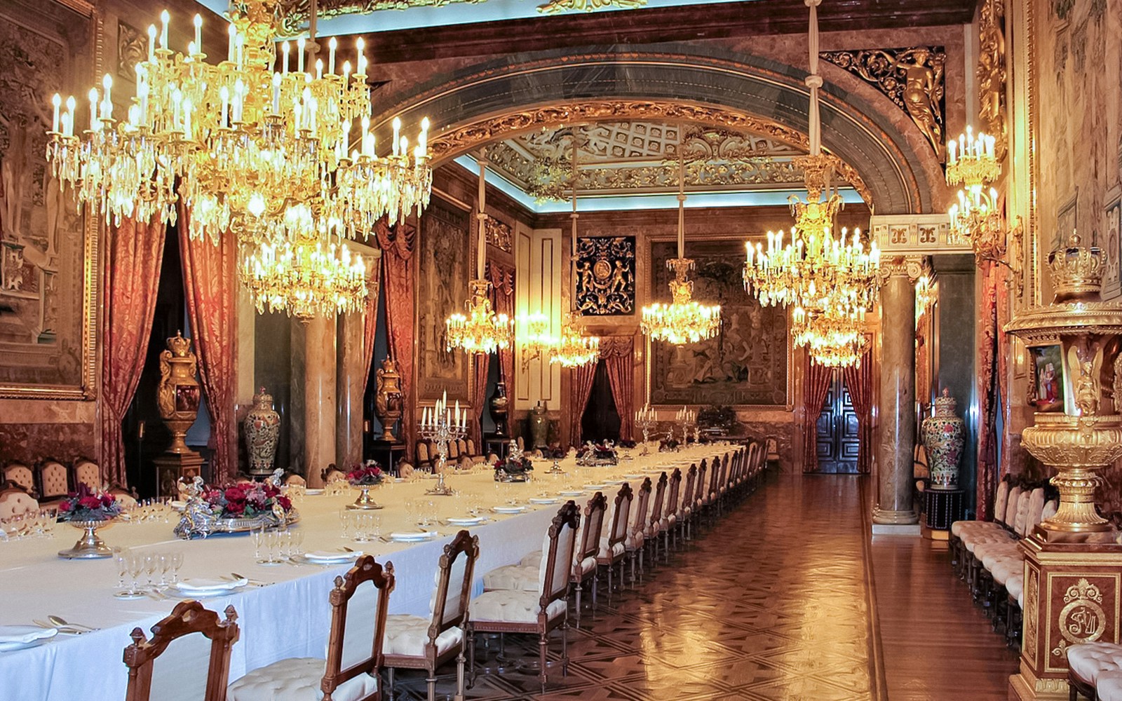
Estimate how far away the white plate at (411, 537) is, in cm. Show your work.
Edges: (389, 538), (438, 535)
Actual span ~ 23.1 cm
Span in pixels = sqrt((438 - 389)**2 + (538 - 535)**2) = 49 px
Focal length ~ 1040 px
Depth = focal length * actual span / span in pixels = 1040 * 23.1 / 49 = 490.3 cm
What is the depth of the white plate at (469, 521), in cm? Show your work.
Edges: (446, 522), (487, 520)
Actual span ~ 22.2 cm
Span in pixels = sqrt((487 - 446)**2 + (522 - 520)**2) = 41 px
Depth = focal length * actual span / span in pixels = 1040 * 22.2 / 41 = 563.1 cm
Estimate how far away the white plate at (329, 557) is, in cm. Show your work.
Edges: (303, 554), (361, 555)
Actual span ~ 24.1 cm
Span in pixels = sqrt((361 - 303)**2 + (555 - 554)**2) = 58 px
Depth = focal length * actual span / span in pixels = 1040 * 24.1 / 58 = 432.1 cm
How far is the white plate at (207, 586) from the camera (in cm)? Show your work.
Edges: (174, 586), (247, 584)
Actual span ~ 25.2 cm
Span in pixels = sqrt((247 - 174)**2 + (586 - 584)**2) = 73 px
Depth = focal length * actual span / span in pixels = 1040 * 25.2 / 73 = 359.0 cm
